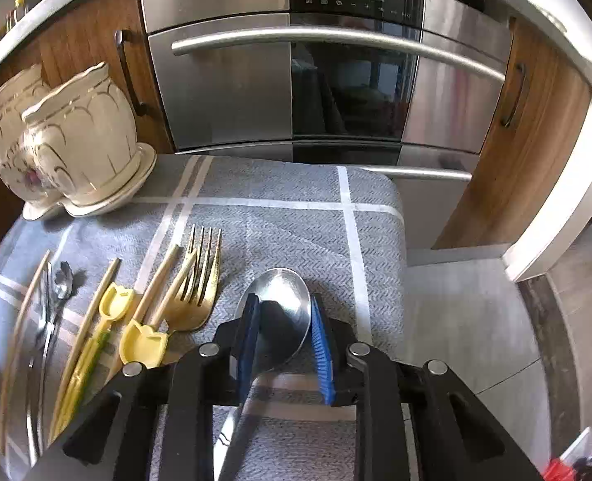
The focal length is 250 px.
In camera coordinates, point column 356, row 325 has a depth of 123 mm.
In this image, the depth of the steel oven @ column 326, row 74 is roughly 310 mm.
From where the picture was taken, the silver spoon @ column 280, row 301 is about 122 mm away.
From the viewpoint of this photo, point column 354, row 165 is 421 mm away.
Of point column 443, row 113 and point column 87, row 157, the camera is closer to point column 87, row 157.
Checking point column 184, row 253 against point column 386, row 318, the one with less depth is point column 386, row 318.
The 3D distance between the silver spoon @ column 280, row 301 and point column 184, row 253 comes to 74 mm.
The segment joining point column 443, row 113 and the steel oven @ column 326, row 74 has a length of 218 mm.
